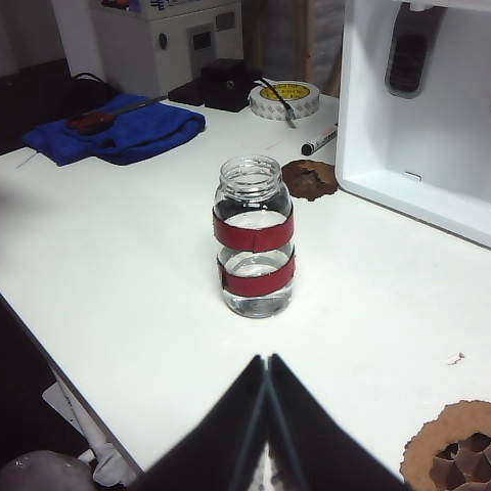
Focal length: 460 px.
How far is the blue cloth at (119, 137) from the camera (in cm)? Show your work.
Real size ≈ 24.6 cm
Endpoints: (40, 151), (205, 122)
Size in pixels = sqrt((205 - 40)^2 + (151 - 122)^2) = 168 px
Depth = focal length * real size / size in pixels = 460 * 24.6 / 168 = 67.4 cm
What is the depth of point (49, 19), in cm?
343.0
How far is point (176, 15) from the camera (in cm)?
188.6
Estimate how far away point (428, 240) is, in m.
0.474
